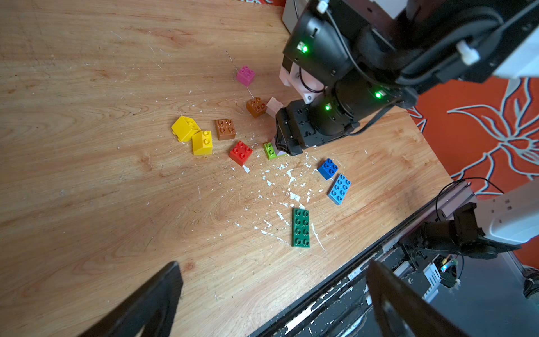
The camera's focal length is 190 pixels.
Can you tell me whether the light blue plate located at (340, 188) or the green plate located at (300, 228) is closer to the gripper's fingertips?
Options: the green plate | the light blue plate
=> the green plate
Would you say the red brick located at (241, 151) or the pink brick located at (245, 75) is closer to the gripper's fingertips?
Options: the red brick | the pink brick
=> the red brick
Judging by the image, which way, down or up, should the pink brick located at (245, 75) go to reach the blue brick located at (328, 168)?
Options: down | up
=> down
quick one: gripper goes right, does it move toward the blue brick located at (328, 168)?
Options: No | Yes
=> Yes
